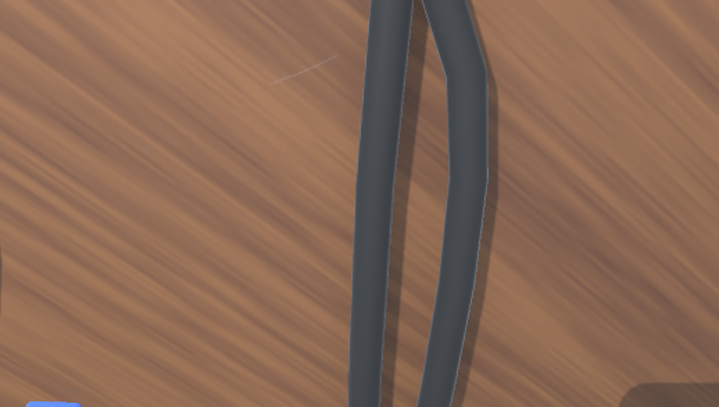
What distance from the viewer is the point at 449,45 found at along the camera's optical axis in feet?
0.330

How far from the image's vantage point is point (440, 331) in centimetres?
12.5

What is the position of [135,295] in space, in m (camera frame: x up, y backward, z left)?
(-0.018, -0.130, 0.045)

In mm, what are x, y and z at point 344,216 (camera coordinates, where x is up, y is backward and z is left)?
(-2, -121, 3)

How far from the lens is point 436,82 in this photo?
110mm

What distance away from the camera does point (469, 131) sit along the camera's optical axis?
0.106 meters

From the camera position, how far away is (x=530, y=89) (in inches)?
4.33

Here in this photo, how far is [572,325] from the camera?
5.17 inches

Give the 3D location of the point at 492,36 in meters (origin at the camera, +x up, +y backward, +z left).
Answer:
(0.028, -0.106, -0.022)

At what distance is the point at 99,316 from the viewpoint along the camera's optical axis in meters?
0.132

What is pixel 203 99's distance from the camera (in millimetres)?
112

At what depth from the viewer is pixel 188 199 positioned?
0.120 metres
